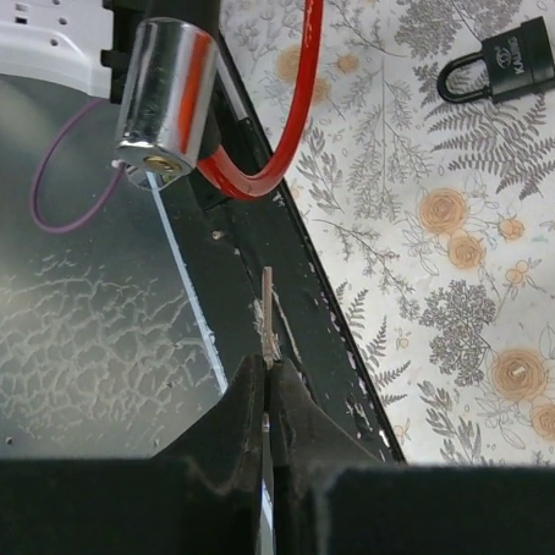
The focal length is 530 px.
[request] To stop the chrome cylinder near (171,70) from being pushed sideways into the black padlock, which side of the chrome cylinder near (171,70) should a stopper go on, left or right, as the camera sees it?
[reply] right
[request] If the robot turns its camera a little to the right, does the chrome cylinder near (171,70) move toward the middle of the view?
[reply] no
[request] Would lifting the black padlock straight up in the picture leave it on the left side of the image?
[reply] no
